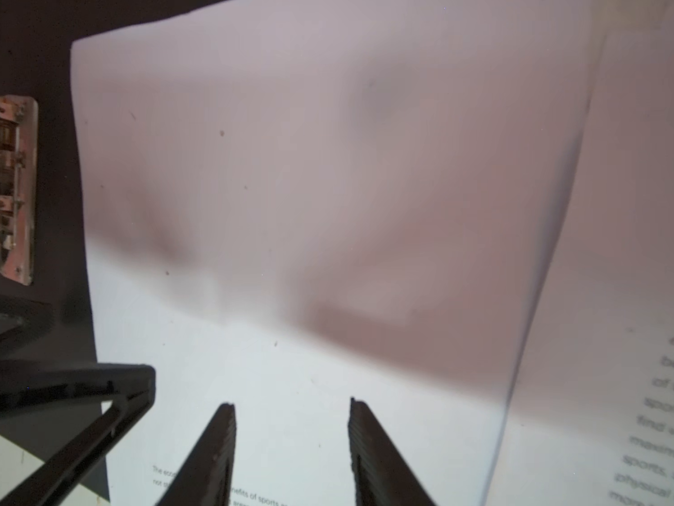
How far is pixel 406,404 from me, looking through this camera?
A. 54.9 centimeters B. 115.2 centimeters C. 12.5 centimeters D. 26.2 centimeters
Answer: C
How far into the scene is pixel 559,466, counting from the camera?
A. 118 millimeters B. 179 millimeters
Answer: A
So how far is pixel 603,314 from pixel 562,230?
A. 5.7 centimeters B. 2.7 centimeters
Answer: B
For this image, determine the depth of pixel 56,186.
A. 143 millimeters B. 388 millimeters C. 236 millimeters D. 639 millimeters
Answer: A
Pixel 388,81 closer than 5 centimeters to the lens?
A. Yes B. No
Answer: B
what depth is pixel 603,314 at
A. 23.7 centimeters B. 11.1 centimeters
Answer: B
